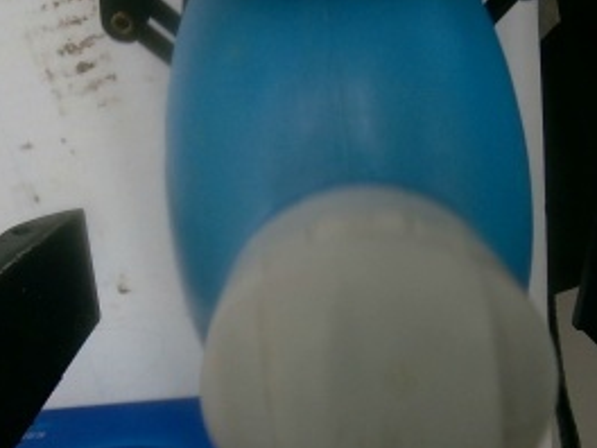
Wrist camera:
Question: Which lies at the greater depth: point column 134, row 209 or point column 32, row 293?
Answer: Point column 134, row 209

Question: Which would the camera see as farther away: point column 399, row 166 or point column 5, row 170?
Answer: Point column 5, row 170

Question: In this photo, does point column 35, row 426 lie less than 44 centimetres from the point the shot was taken from? Yes or no?
Answer: Yes

Question: What is the direct line distance between point column 35, row 426 and point column 105, row 338?
Answer: Approximately 7.9 centimetres

Question: What depth does the camera see point column 105, row 338 at?
Answer: Approximately 32.3 centimetres

Question: Work out how far point column 5, row 170 is from point column 134, row 209.
Answer: Approximately 8.1 centimetres

Question: camera to point column 123, row 200 distance pls
Answer: Approximately 28.9 centimetres

